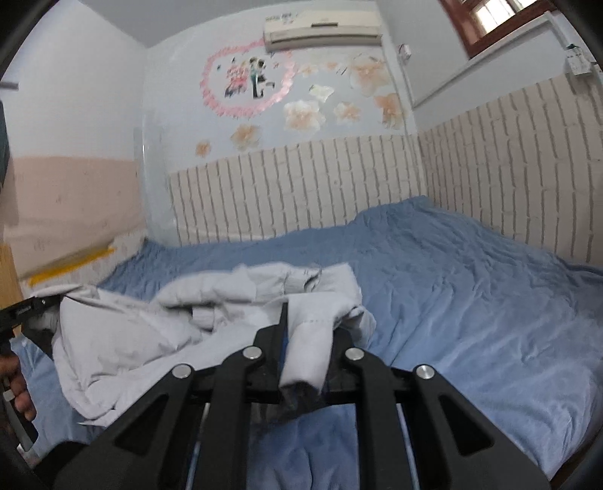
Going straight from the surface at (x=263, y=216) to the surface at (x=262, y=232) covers 0.12 metres.
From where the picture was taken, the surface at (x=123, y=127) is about 1.17 metres away.
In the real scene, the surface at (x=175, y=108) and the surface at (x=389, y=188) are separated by 1.77 metres, point to point.
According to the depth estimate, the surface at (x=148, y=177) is 1.50 metres from the camera.
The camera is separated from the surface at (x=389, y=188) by 1.54 metres.
